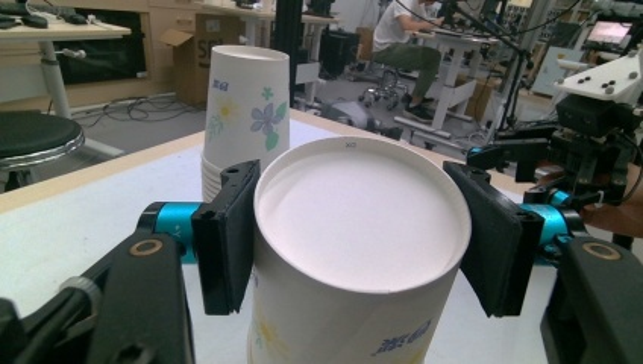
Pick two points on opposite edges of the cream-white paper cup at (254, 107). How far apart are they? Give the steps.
Real size ≈ 5.7 cm
Edges: (207, 107), (288, 107)
Size in pixels = 288 - 207 = 81 px
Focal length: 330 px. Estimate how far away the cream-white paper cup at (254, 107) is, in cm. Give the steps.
Distance from the camera = focal length * real size / size in pixels = 330 * 5.7 / 81 = 23.2 cm
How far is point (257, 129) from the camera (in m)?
0.227
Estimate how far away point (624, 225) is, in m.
0.294
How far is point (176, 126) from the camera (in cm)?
214.3
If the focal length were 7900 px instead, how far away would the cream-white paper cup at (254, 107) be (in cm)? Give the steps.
Distance from the camera = focal length * real size / size in pixels = 7900 * 5.7 / 81 = 555.9 cm
